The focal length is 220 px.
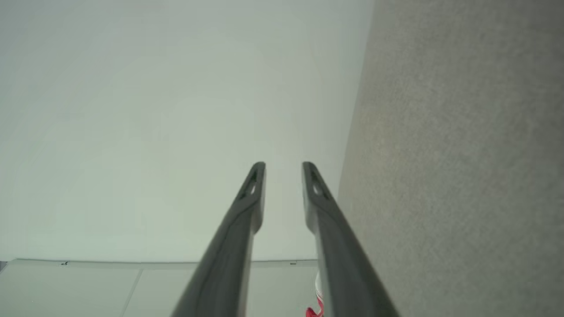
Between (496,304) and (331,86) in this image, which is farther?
(331,86)

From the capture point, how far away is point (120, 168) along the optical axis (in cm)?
68.0

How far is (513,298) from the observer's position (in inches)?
4.34

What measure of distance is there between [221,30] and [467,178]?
1.860 ft

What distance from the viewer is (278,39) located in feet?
1.75

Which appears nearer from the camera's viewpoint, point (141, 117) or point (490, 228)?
point (490, 228)

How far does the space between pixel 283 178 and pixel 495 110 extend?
2.234ft

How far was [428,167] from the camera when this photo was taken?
168 mm

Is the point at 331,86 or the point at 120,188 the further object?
the point at 120,188

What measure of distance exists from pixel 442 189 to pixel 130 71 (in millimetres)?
694

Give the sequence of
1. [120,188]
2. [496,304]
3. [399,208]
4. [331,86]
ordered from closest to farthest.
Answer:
[496,304]
[399,208]
[331,86]
[120,188]

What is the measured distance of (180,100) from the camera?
1.992ft

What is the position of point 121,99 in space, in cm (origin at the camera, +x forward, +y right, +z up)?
(57.7, -43.6, 15.5)

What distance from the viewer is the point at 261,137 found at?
684 mm

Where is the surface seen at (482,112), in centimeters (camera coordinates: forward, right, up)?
(12.5, 12.2, 2.6)

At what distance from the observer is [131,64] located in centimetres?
54.3

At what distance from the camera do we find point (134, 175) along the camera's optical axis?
0.70m

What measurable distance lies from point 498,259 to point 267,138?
606 millimetres

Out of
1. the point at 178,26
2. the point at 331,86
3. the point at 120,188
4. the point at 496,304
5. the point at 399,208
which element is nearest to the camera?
the point at 496,304

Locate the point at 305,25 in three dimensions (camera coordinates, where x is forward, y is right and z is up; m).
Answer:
(0.519, 0.060, 0.320)

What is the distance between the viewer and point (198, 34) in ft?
1.71

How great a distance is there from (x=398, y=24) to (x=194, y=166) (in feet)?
2.14

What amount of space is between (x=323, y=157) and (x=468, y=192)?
0.60 metres
